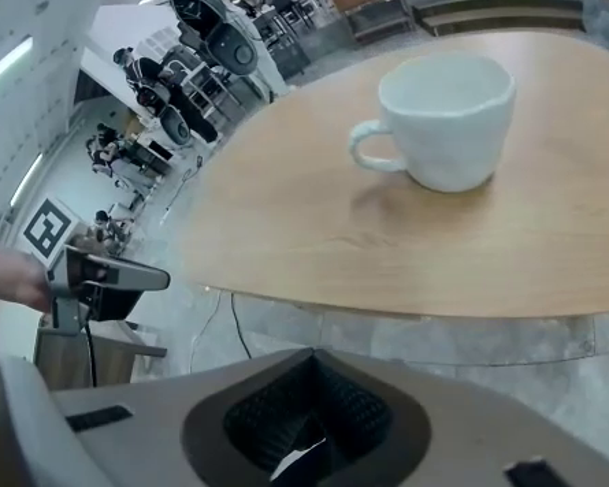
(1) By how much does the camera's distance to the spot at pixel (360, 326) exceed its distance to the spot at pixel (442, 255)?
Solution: 47.0 cm
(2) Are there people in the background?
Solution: Yes, several people are visible in the background.
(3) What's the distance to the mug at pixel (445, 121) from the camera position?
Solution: 10.6 cm
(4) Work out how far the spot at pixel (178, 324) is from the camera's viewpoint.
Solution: 122.1 cm
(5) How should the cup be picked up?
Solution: Grip it gently by its handle or rim and keep it upright, as it may be breakable.
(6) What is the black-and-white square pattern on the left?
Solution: It looks like a printed fiducial marker, the kind used for camera tracking.
